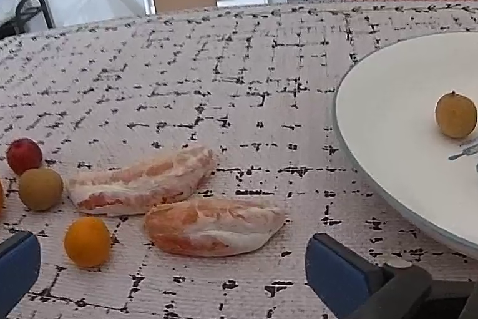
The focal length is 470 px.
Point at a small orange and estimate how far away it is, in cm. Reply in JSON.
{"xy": [85, 241], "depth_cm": 21.8}
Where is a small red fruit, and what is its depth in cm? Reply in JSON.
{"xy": [24, 156], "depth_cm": 28.8}
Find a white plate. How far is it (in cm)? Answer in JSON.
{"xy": [394, 88], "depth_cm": 26.2}
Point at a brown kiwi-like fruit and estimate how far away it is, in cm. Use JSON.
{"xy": [42, 188], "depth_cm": 26.3}
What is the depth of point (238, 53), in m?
0.388
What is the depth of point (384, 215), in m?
0.209
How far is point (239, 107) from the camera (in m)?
0.314
